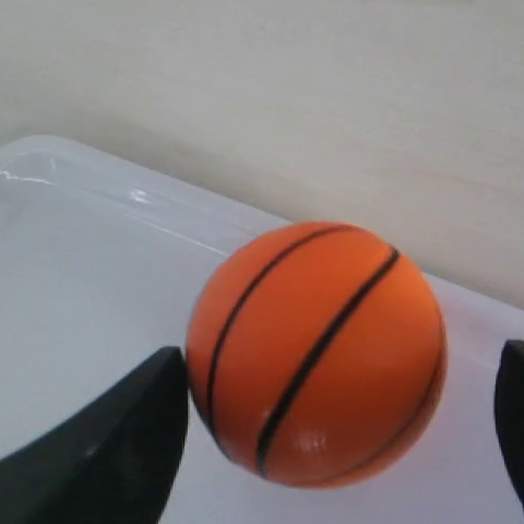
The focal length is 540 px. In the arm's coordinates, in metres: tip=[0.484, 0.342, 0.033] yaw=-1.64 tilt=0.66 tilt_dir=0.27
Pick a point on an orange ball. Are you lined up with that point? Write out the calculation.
Orange ball: at (319, 355)
Spot straight below the gripper: (341, 383)
Error right in the image: about 0.004 m
Error up in the image: about 0.004 m
Image right, in the arm's axes = (cos(yaw), sin(yaw)) = (cos(-1.64), sin(-1.64)) = (-0.069, -0.998)
Image up, in the arm's axes = (-sin(yaw), cos(yaw)) = (0.998, -0.069)
Move = error right * image right + error up * image up = 0.004 * (-0.069, -0.998) + 0.004 * (0.998, -0.069) = (0.004, -0.004) m
Target = tip + move = (0.484, 0.342) + (0.004, -0.004) = (0.488, 0.338) m
Distance to move = sqrt(0.004^2 + (-0.004)^2) = 0.006 m
Lined up (within 0.02 m)? 0.006 < 0.02, so yes
